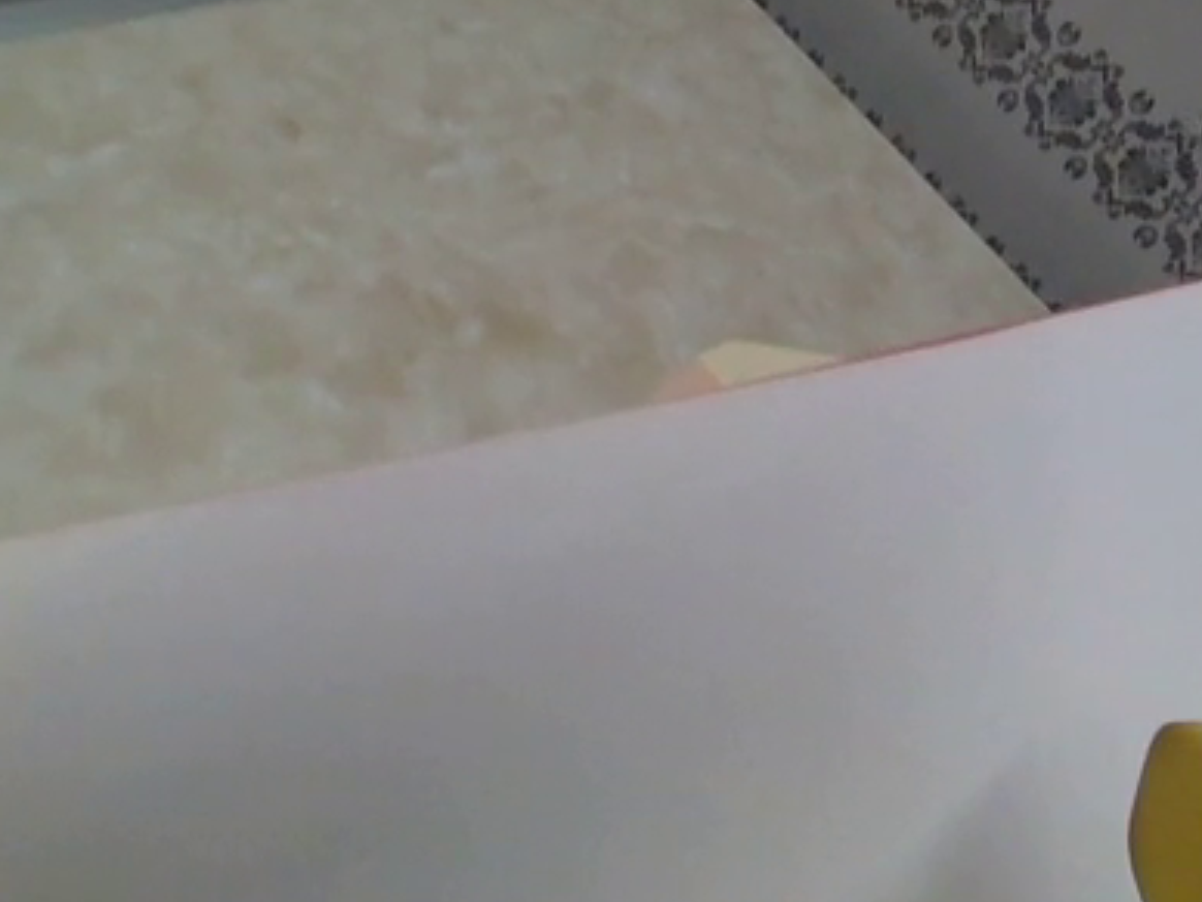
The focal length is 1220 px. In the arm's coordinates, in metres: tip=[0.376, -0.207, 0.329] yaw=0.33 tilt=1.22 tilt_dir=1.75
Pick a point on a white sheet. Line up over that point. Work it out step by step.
White sheet: at (698, 733)
Spot straight below the gripper: (569, 777)
Offset right in the image ≈ 0.007 m
Offset up in the image ≈ 0.001 m
Image right, in the arm's axes = (cos(yaw), sin(yaw)) = (cos(0.33), sin(0.33)) = (0.946, 0.324)
Image up, in the arm's axes = (-sin(yaw), cos(yaw)) = (-0.324, 0.946)
Move = offset right × image right + offset up × image up = 0.007 × (0.946, 0.324) + 0.001 × (-0.324, 0.946) = (0.006, 0.003) m
New position = tip + move = (0.376, -0.207) + (0.006, 0.003) = (0.382, -0.204) m
Distance to move = √(0.006² + 0.003²) = 0.007 m
Lined up to begin with (within 0.02 m)? 0.007 < 0.02, so yes
